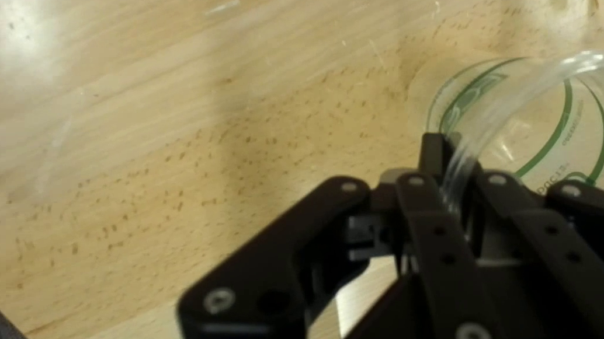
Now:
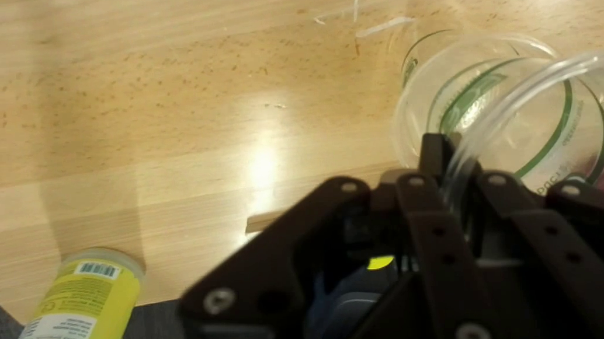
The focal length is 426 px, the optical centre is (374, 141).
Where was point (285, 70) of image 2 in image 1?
[512, 50]
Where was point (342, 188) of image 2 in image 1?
on the gripper
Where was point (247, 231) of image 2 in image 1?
hidden
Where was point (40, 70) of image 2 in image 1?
[225, 120]
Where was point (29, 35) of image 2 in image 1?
[213, 75]
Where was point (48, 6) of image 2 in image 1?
[236, 28]
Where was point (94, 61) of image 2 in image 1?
[288, 92]
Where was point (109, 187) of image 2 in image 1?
hidden
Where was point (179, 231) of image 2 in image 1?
hidden
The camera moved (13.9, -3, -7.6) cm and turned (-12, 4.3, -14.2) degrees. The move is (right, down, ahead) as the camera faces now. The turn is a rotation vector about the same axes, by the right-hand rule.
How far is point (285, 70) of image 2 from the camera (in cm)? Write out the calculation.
Match in image 1: (512, 50)
Lens distortion: small
Corrected for the turn = (512, 50) rotated by (12, -4.3, 14.2) degrees = (515, -9)
Disparity in x = 515 − 285 = 230 px
Pixels from centre = 515 − 374 = 141 px
Depth = (focal length × move right − pixels from centre × move ahead) / disparity = (426 × 13.9 − 141 × (-7.6)) / 230 = (5921.4 − (-1071.6)) / 230 = 6993 / 230 = 30.4 cm
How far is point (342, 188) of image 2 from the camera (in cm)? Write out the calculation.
Match in image 1: it moves with the camera, so can't triangulate
Estimated depth ≈ 12.7 cm
